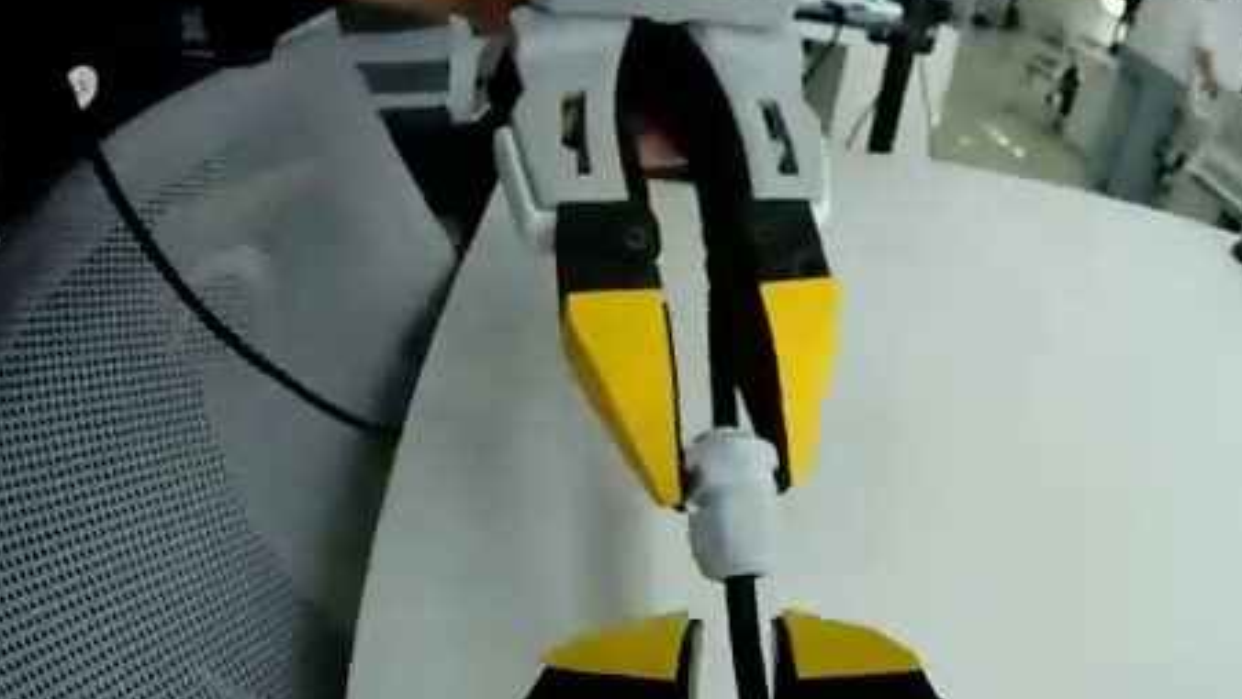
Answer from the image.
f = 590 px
* **true width of the gland at (728, 493) (cm):** 1.9
* **distance camera to the gland at (728, 493) (cm):** 11.9
